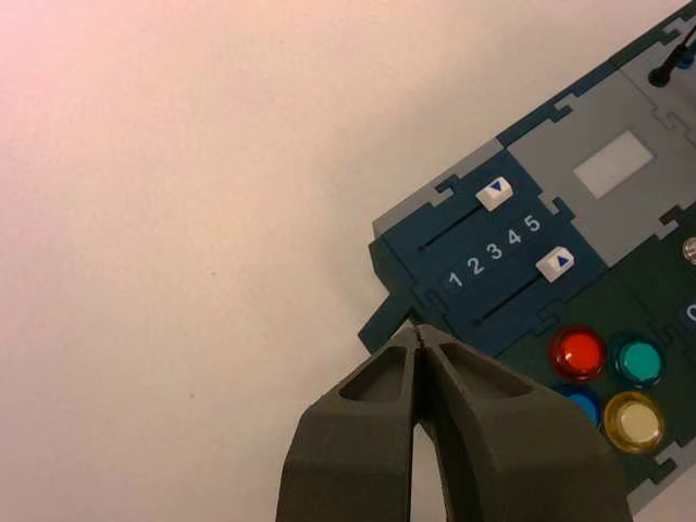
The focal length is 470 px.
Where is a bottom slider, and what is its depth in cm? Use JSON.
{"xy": [556, 264], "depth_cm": 26.8}
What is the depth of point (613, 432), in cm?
25.6
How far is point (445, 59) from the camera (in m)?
0.418
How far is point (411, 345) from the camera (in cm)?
11.8
